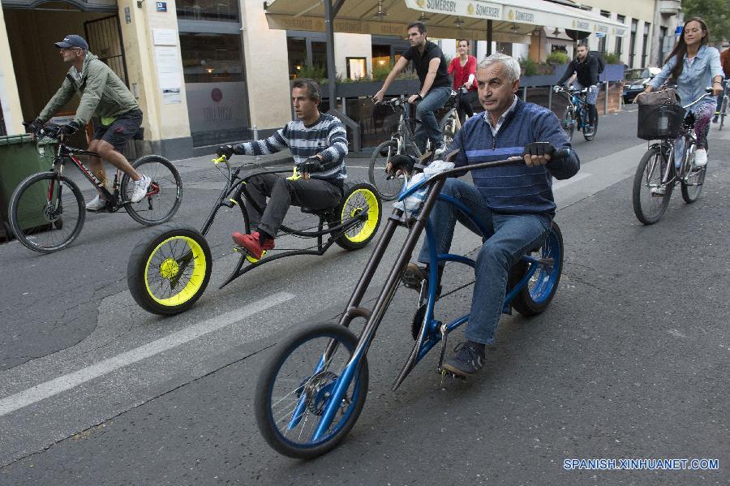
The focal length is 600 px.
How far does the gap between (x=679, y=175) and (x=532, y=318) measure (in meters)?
3.31

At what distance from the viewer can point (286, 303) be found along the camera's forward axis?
4.17 metres

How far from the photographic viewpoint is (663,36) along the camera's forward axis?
3944 centimetres

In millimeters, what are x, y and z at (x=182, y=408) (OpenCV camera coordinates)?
(-886, 801, 2895)

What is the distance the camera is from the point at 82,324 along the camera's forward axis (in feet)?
13.0

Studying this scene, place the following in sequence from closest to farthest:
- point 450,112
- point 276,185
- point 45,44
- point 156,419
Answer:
point 156,419
point 276,185
point 450,112
point 45,44

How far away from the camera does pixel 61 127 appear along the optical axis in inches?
231

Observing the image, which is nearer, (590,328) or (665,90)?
(590,328)

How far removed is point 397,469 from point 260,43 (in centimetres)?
1227

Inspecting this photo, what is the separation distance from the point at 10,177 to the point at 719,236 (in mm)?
6815

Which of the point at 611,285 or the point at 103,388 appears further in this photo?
the point at 611,285

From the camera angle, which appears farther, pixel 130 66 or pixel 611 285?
pixel 130 66

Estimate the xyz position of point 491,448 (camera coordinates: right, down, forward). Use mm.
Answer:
(529, 860, 2506)

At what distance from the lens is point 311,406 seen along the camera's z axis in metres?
2.41

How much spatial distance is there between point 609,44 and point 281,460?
3460 cm

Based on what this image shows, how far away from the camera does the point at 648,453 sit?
2.43 meters

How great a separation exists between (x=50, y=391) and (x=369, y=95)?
9028 mm

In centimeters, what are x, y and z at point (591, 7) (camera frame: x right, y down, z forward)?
(1077, -1117, 2839)

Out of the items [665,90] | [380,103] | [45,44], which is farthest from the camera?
[45,44]

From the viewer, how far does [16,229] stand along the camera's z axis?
5301 mm

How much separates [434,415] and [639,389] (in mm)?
1036

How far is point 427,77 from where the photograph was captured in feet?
26.2

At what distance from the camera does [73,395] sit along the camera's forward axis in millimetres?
3072
